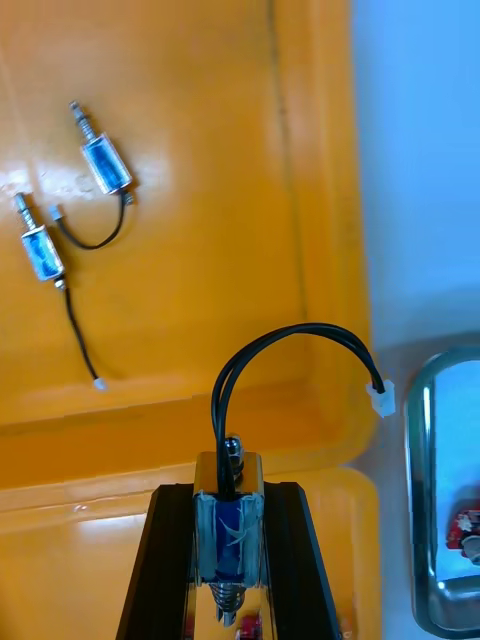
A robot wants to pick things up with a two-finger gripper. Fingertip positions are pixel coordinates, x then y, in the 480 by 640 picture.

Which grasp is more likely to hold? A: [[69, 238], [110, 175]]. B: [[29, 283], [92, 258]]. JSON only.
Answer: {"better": "B", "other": "misses"}

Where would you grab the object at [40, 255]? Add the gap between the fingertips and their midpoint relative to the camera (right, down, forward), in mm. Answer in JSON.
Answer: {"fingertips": [[24, 263], [78, 240]], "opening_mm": 37, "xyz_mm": [-111, -36, 243]}

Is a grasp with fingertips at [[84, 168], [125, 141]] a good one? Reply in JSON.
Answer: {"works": true}

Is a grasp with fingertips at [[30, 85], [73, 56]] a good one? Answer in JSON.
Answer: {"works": false, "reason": "misses"}

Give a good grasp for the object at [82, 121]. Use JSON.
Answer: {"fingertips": [[74, 164], [128, 132]]}

